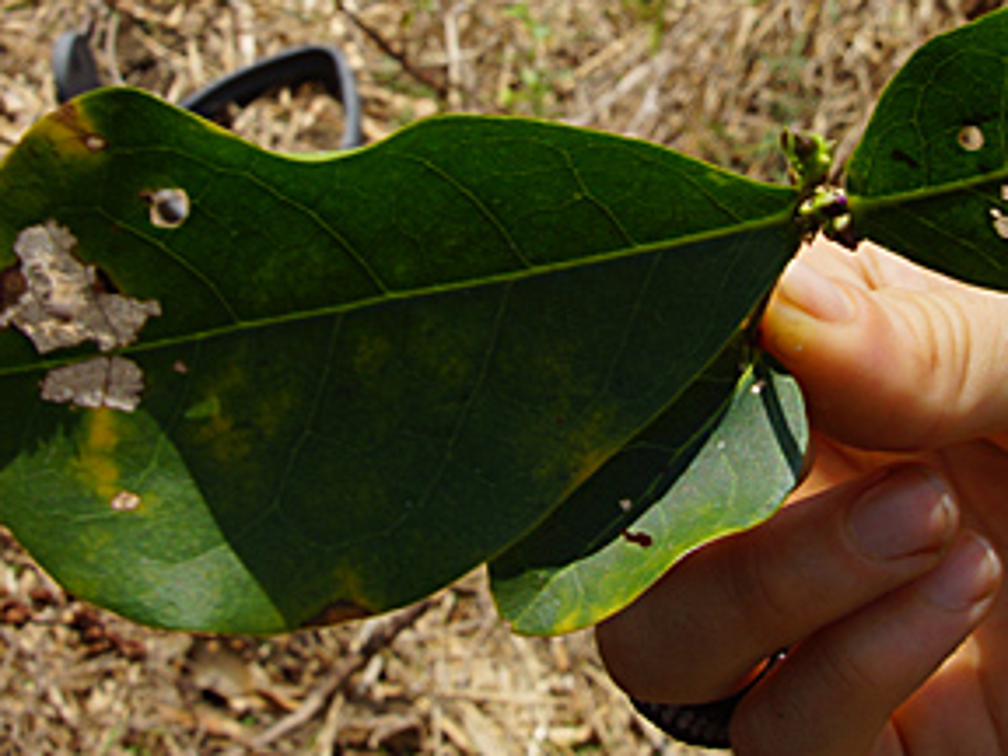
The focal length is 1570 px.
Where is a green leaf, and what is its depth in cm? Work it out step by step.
Pixel: (670, 512)
Edge pixels: (509, 617), (799, 393)
Span in the image = √((799 − 509)² + (617 − 393)²) = 366 px
Physical span ≈ 5.4 cm
Depth = focal length × physical span ÷ span in the image = 1570 × 5.4 ÷ 366 = 23.2 cm
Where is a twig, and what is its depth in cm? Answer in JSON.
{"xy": [355, 15], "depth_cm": 69.2}
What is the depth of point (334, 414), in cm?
21.9
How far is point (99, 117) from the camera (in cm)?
20.8
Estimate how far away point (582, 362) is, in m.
0.222
